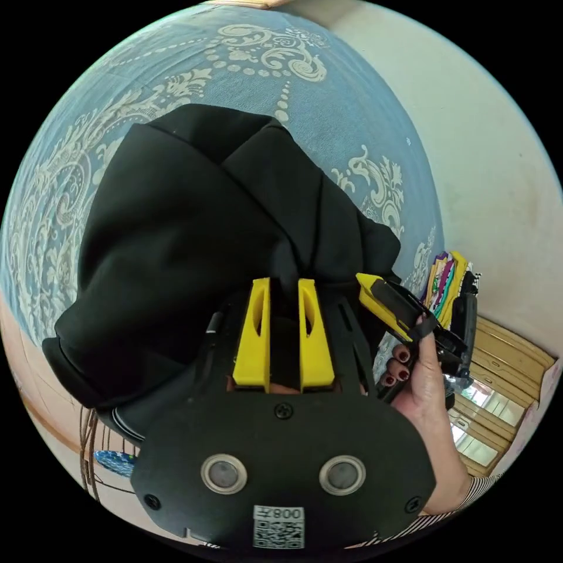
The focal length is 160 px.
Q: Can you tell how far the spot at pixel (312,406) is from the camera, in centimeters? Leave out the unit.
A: 4.9
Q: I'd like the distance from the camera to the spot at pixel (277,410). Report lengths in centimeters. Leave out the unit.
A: 4.8
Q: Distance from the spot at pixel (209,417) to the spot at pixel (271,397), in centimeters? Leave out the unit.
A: 2.4
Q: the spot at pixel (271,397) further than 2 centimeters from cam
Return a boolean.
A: true
